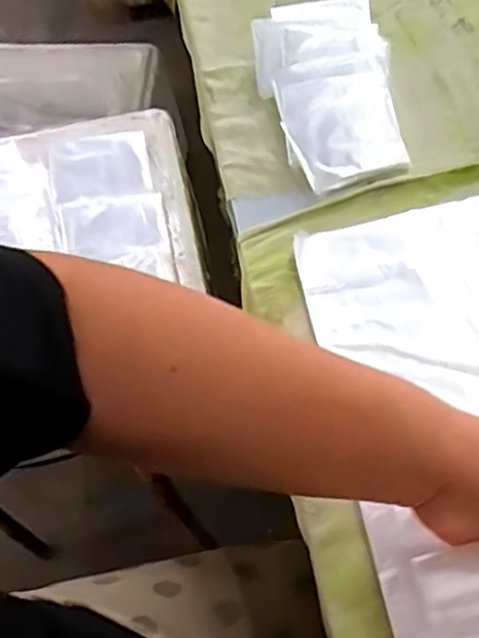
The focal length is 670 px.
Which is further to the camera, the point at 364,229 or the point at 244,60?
the point at 244,60

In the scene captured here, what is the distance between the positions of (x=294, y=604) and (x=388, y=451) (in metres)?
0.244

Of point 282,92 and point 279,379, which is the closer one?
point 279,379

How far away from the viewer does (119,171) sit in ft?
2.092

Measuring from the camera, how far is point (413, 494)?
32.3cm

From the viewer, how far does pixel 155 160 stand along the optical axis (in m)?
0.641

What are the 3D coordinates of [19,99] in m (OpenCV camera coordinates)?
(-0.384, -0.390, 1.348)

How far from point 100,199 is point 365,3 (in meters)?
0.299

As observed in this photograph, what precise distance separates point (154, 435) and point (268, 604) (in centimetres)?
22.7

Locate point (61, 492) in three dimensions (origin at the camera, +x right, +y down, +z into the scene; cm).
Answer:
(-25.3, 25.6, 101.4)

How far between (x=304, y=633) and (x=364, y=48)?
48.5cm

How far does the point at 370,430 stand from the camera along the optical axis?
30.7cm

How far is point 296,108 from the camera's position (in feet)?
1.862

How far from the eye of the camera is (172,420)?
328 millimetres

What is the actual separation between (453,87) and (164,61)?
0.911 m

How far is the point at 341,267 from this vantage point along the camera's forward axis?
48.8cm

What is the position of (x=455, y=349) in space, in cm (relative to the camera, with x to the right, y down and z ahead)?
(14.7, 2.1, 44.0)

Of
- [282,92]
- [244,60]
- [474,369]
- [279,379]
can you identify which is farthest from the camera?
[244,60]

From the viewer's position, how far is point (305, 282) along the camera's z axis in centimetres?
48.7

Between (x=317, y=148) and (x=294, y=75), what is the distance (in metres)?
0.084

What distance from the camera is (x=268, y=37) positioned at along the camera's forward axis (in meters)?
0.610

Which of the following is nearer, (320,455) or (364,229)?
(320,455)

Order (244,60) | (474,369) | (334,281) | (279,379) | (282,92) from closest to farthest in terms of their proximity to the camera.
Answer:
1. (279,379)
2. (474,369)
3. (334,281)
4. (282,92)
5. (244,60)
